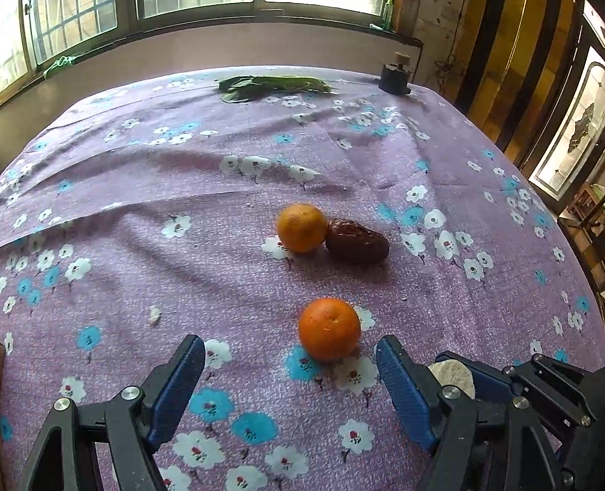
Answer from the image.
Question: I'm trying to figure out if the surface at (156,79) or the surface at (306,311) is closer to the camera. Which?
Answer: the surface at (306,311)

Question: Length of the straight line joining the surface at (144,287) and the surface at (346,264)? Roughly is fine.
Answer: 14 centimetres

Question: For the surface at (79,290) and the surface at (189,378), whose distance to the camera is larger?
Answer: the surface at (79,290)

Question: Checking: how far is the surface at (156,79) from the surface at (189,378)? Roughly is fine.
Answer: 63 centimetres

